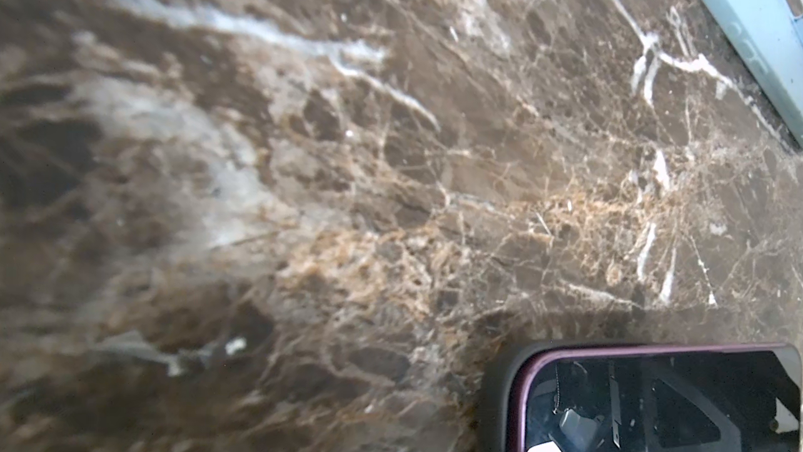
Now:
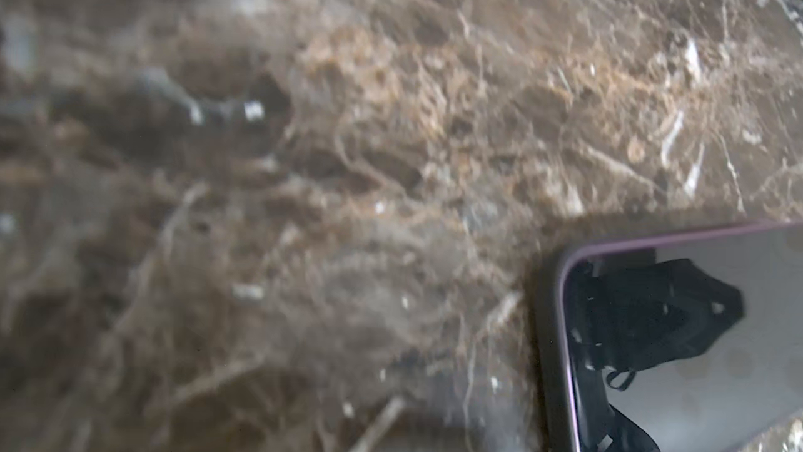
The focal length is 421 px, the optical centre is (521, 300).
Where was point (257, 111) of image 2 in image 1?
[238, 346]
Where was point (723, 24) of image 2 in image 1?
[687, 126]
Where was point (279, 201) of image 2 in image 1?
[266, 434]
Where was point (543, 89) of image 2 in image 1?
[524, 238]
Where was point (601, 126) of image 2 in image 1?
[581, 259]
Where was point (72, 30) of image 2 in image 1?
[36, 316]
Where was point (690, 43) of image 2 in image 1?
[658, 153]
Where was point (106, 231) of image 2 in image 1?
out of view
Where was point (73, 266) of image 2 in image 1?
out of view
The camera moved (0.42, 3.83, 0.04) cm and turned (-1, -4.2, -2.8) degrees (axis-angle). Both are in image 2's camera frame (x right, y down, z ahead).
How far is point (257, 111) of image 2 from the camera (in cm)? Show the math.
Same point in image 1: (238, 346)
Lens distortion: small, but non-square pixels can throw off triangulation
Depth by eye ≈ 8.1 cm
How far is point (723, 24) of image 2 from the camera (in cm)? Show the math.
Same point in image 1: (687, 126)
Lens distortion: small, but non-square pixels can throw off triangulation
Depth by eye ≈ 17.8 cm
